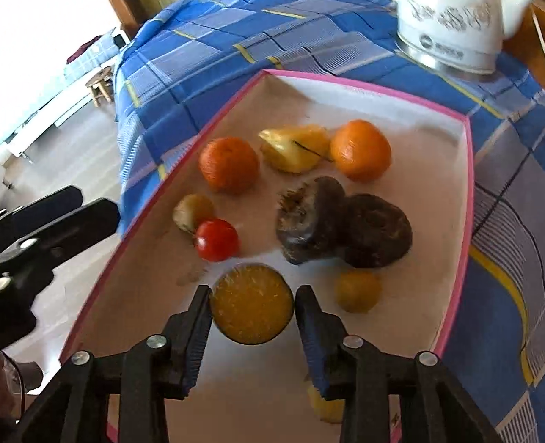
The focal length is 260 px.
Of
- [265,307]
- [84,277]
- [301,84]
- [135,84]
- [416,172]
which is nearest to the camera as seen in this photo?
[265,307]

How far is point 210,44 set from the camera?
1.184 feet

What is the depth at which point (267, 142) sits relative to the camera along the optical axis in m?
0.17

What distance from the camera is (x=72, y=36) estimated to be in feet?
4.40

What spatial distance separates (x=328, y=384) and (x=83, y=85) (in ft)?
7.54

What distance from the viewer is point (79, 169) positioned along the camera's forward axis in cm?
116.8

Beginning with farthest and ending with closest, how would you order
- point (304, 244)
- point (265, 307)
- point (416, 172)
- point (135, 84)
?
point (135, 84), point (416, 172), point (304, 244), point (265, 307)

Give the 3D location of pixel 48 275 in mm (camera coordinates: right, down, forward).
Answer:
(-86, 21, 71)

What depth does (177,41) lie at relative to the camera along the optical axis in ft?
1.37

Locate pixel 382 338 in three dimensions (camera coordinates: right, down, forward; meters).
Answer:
(0.060, 0.062, 0.121)

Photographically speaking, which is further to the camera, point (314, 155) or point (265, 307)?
point (314, 155)

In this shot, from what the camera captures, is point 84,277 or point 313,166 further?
point 84,277

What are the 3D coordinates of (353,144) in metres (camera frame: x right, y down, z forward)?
(0.049, -0.046, 0.145)

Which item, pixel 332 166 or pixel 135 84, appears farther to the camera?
pixel 135 84

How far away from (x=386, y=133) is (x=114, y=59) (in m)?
2.08

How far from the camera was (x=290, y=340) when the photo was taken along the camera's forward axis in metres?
0.13

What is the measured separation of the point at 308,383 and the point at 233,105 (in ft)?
0.68

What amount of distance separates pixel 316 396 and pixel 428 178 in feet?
0.51

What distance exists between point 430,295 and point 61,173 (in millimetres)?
1794

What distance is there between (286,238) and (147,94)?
1.030 ft

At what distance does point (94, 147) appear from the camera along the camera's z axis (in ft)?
4.01

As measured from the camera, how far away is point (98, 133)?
4.254 feet

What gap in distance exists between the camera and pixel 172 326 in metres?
0.08
